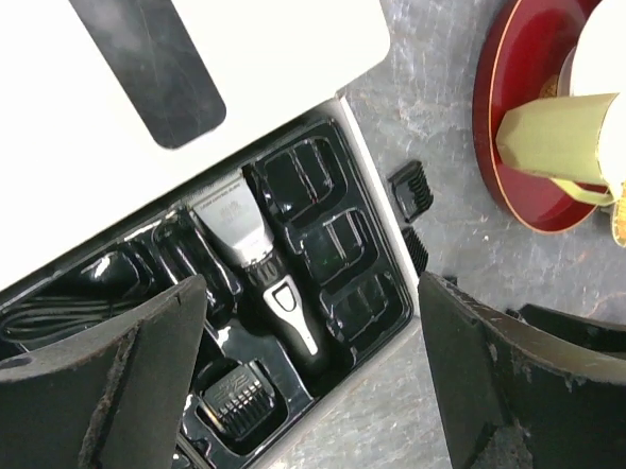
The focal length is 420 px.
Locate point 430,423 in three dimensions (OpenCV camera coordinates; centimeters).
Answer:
(13.9, 22.4, 49.0)

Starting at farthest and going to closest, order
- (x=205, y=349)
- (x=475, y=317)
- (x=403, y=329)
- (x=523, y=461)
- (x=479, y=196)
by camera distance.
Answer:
(x=479, y=196) → (x=403, y=329) → (x=205, y=349) → (x=475, y=317) → (x=523, y=461)

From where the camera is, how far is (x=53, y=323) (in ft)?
0.803

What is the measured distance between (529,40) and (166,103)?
1.340 ft

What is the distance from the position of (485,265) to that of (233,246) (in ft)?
1.088

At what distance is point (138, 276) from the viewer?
280 millimetres

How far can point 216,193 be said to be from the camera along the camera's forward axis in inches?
10.56

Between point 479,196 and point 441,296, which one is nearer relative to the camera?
point 441,296

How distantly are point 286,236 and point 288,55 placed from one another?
4.57 inches

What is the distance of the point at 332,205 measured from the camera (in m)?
0.302

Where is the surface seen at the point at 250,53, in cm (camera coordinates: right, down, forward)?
(-3.6, -10.4, 23.7)

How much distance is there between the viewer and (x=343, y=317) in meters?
0.332

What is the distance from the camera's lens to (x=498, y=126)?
440mm

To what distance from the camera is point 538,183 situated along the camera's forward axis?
0.500 m

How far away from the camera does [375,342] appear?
0.346 meters

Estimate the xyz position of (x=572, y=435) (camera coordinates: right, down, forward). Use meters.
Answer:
(0.038, 0.030, 0.061)

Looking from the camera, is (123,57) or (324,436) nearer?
(123,57)

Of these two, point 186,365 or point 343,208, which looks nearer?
point 186,365

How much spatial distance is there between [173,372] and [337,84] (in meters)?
0.208

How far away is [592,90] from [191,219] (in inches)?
18.70

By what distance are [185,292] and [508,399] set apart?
0.089m

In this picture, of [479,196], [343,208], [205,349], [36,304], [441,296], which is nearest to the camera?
[441,296]

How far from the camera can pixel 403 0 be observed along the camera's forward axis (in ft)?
1.167
